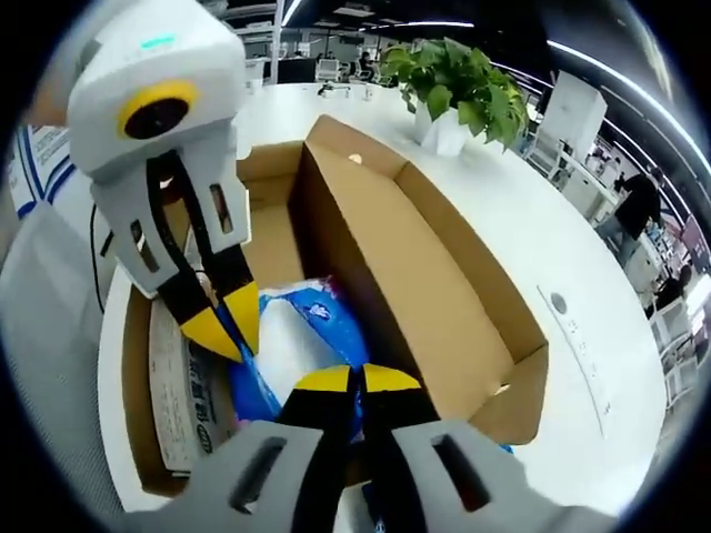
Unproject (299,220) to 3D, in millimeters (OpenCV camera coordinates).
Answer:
(-68, -51, 272)

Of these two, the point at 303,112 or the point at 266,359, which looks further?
the point at 303,112

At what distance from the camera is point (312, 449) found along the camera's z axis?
4.7 cm

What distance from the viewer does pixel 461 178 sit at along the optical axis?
0.439 meters

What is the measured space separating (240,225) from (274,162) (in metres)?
0.167

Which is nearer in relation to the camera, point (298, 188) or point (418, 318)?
point (418, 318)

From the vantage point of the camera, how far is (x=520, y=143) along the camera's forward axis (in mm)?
2966

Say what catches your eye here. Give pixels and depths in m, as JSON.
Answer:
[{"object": "plant", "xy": [456, 72], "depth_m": 0.319}, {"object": "table", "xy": [533, 244], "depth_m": 0.331}, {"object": "open box", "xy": [378, 244], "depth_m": 0.158}]

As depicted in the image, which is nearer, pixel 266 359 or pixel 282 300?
pixel 266 359

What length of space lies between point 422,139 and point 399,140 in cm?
5.9

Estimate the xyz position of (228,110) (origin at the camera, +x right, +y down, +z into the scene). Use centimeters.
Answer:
(-5.1, -6.1, 6.8)

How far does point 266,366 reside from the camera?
0.422 feet

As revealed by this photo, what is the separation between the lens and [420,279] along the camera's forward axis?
0.528 feet

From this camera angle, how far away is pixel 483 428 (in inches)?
3.09

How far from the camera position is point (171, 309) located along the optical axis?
0.086 metres

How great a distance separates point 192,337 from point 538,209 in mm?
652

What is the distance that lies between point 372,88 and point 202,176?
106.7cm

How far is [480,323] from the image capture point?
0.180 meters
